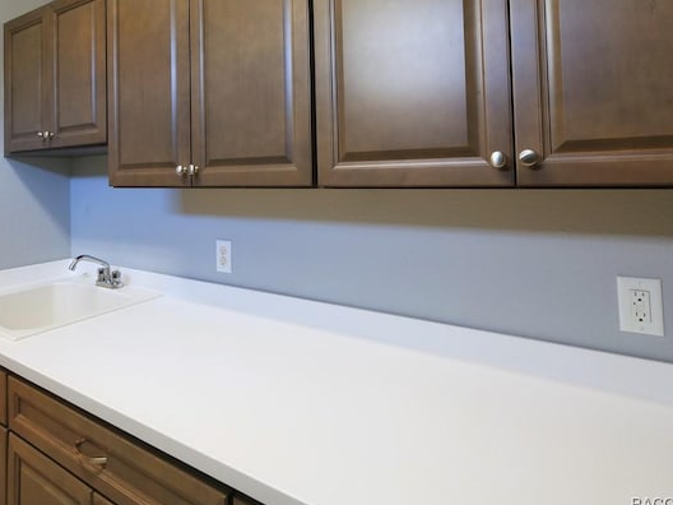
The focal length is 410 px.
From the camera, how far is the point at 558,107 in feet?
2.42

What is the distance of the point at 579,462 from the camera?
2.30ft

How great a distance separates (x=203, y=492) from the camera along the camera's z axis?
0.71 m

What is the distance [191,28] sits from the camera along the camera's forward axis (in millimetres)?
1162

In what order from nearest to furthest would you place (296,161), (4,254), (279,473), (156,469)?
(279,473) < (156,469) < (296,161) < (4,254)

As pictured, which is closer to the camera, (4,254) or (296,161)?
(296,161)

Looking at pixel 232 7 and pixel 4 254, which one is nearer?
pixel 232 7

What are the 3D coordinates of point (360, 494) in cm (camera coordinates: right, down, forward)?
(3, 35, 61)

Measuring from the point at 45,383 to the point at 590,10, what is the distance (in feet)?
4.47

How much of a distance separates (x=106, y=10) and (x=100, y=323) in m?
1.06

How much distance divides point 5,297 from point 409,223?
1732 millimetres

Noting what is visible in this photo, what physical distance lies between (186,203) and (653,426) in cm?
155

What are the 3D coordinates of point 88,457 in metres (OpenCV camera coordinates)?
(-0.56, 0.46, 0.90)

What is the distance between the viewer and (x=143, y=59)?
1.27m

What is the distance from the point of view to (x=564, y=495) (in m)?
0.62

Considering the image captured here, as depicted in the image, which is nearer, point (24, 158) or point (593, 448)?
point (593, 448)

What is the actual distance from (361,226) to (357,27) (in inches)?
21.6

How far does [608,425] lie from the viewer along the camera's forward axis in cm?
82

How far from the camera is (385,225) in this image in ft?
4.03

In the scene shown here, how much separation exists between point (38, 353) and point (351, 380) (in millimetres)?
846

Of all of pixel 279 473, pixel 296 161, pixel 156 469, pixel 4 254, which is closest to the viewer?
pixel 279 473

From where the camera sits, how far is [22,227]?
188cm

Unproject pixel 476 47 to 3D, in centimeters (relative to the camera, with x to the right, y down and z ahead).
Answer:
(26, -39, 80)
